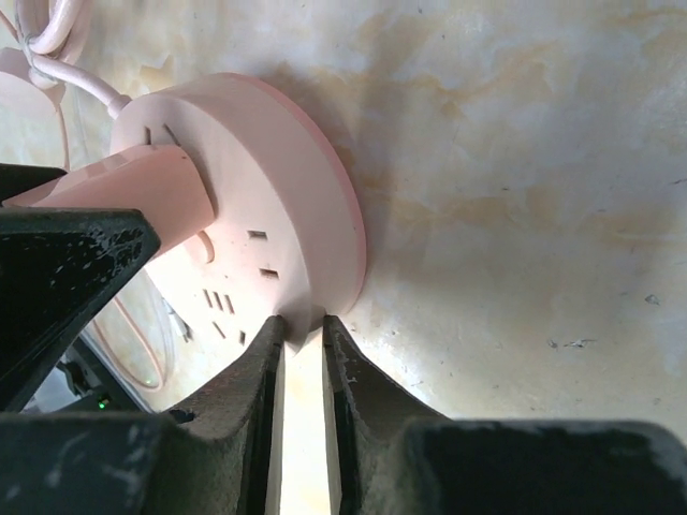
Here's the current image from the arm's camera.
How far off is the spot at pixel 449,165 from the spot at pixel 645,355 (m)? Around 0.065 m.
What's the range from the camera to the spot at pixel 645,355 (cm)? Approximately 10.9 cm.
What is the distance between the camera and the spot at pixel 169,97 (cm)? The camera is 13.5 cm from the spot at pixel 169,97.
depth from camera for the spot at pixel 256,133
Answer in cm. About 12.7 cm from the camera.
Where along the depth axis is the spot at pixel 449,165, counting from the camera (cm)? Roughly 12.6 cm from the viewpoint.
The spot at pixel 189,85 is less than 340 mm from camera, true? Yes
